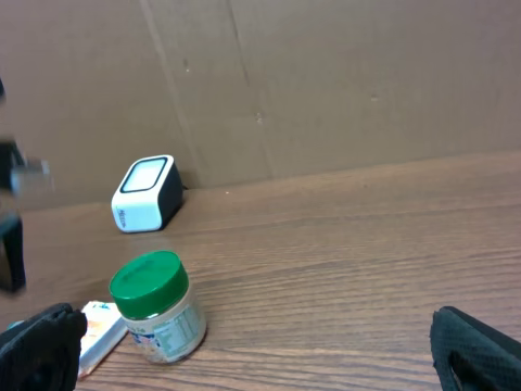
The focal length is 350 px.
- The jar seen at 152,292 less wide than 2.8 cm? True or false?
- False
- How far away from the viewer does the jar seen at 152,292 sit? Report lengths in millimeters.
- 291 mm
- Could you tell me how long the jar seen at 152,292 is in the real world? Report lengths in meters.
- 0.101 m
